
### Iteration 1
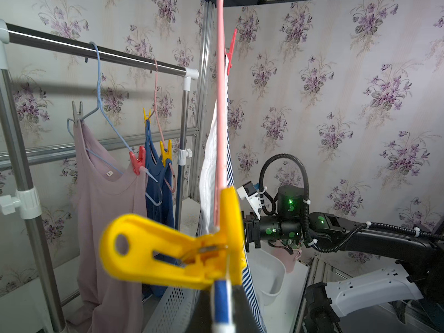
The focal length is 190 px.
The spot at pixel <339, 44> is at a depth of 64.9 cm.
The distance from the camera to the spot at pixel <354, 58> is 63.5 cm.
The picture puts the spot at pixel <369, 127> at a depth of 64.9 cm.

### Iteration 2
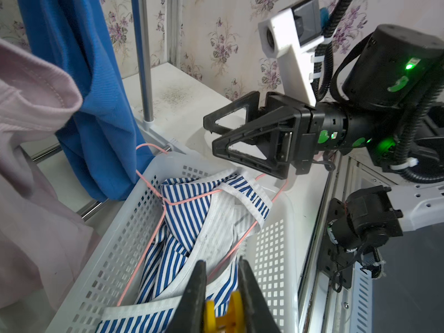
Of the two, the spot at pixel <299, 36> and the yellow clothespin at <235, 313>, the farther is the spot at pixel <299, 36>.
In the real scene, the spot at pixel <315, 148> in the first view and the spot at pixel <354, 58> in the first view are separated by 31.6 cm, point to point.
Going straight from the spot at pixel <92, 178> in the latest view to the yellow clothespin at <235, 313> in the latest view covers 31.9 cm.
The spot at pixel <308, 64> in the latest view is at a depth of 17.0 cm.
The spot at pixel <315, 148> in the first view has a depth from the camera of 76.3 cm.
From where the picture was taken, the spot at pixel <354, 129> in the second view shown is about 19.3 cm away.
